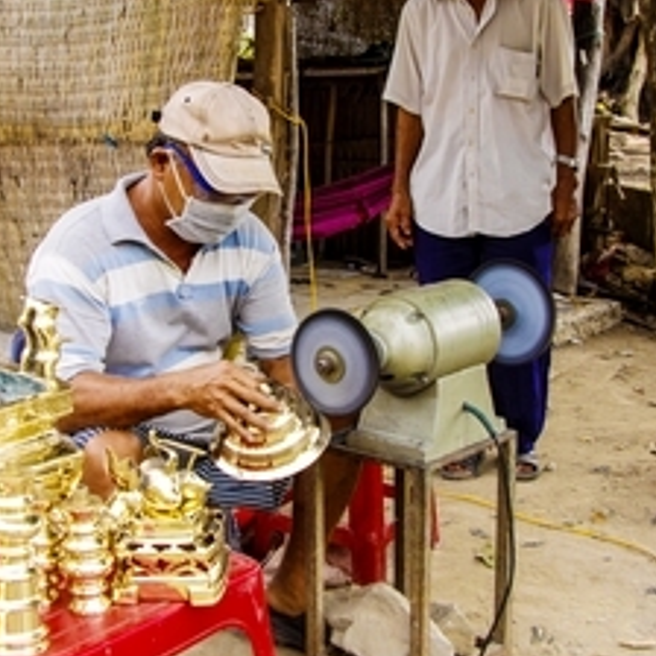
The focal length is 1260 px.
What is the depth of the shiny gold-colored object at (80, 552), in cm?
202.0
